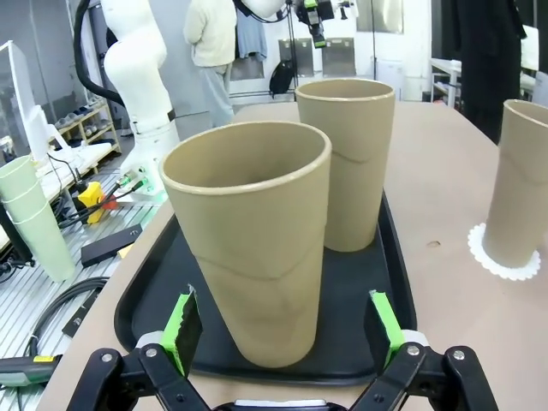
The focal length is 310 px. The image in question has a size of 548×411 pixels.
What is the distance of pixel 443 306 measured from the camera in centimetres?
24.1

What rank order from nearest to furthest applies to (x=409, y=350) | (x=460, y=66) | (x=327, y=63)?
(x=409, y=350)
(x=460, y=66)
(x=327, y=63)

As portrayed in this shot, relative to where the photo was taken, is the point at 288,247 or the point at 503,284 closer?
the point at 288,247

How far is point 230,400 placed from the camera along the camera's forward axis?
19.6cm

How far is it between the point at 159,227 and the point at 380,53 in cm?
394.4

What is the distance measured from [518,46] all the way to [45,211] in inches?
91.79

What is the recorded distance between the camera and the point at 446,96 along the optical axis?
2.677 meters

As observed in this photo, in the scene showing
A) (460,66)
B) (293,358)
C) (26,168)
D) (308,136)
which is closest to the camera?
(308,136)

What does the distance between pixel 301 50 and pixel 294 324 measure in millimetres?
3967

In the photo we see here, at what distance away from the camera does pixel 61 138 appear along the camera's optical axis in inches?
36.59

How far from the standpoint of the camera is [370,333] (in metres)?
0.125

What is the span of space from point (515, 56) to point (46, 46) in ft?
13.168

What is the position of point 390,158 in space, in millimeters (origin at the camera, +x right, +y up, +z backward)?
(189, 90, -480)

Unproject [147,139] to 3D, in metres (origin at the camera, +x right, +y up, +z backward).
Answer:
(-0.302, 0.177, -0.684)

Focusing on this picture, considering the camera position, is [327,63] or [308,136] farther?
[327,63]

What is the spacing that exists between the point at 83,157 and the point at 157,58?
523mm

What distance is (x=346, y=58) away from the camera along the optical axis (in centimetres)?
351.5

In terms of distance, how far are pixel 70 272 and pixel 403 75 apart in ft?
13.308

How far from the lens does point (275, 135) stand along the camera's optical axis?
0.182 m

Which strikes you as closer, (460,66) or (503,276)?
(503,276)

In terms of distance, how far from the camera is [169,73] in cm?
373.4

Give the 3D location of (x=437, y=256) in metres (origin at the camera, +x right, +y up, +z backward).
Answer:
(0.169, -0.045, -0.292)

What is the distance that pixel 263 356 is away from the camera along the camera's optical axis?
0.206m
